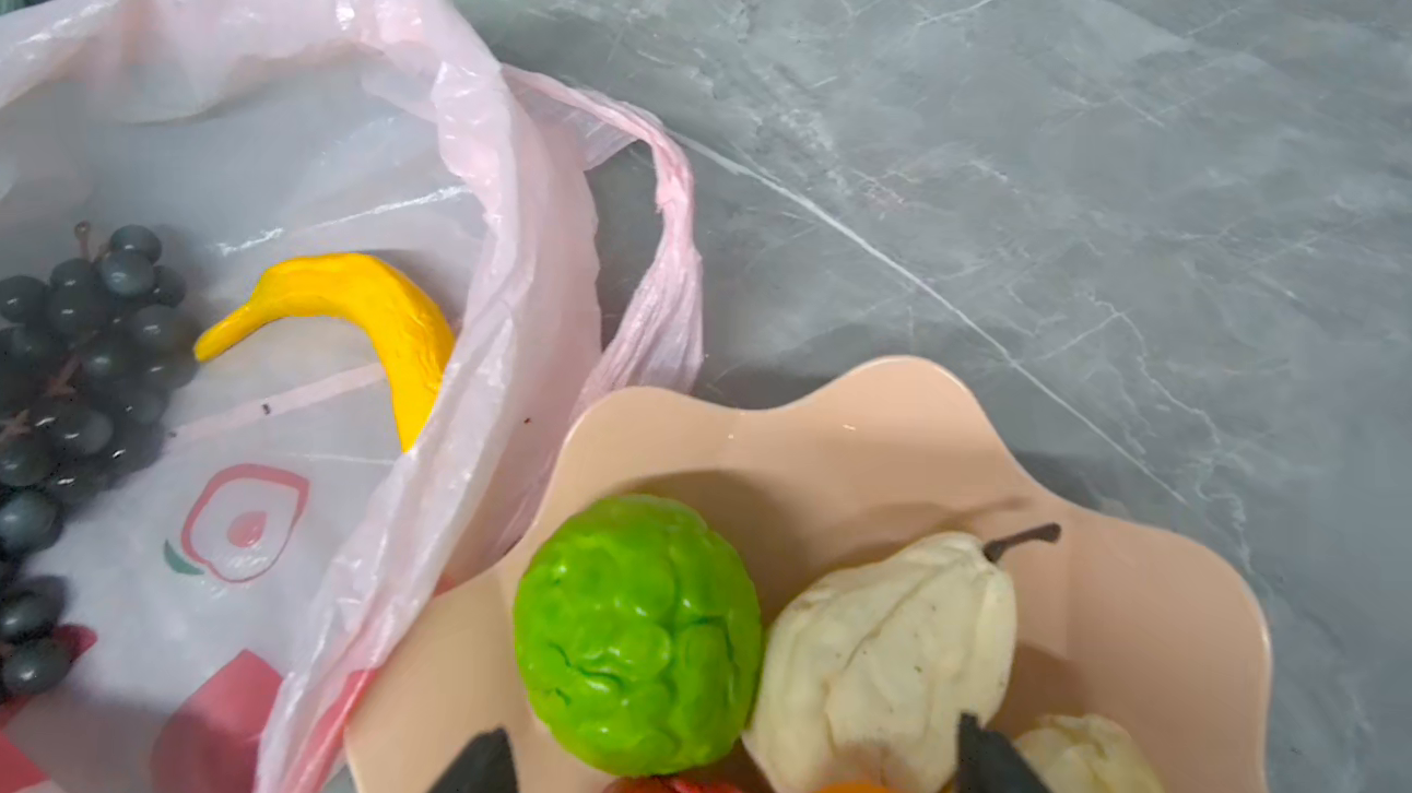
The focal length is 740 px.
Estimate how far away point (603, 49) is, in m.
0.40
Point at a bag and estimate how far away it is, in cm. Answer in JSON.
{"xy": [269, 101], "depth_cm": 29.6}
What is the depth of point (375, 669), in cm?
19.7
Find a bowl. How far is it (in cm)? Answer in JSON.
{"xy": [830, 477], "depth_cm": 24.4}
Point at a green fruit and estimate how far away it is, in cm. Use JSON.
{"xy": [633, 610], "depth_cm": 18.0}
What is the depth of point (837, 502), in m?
0.25
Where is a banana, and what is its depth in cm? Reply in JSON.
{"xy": [349, 286], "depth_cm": 31.2}
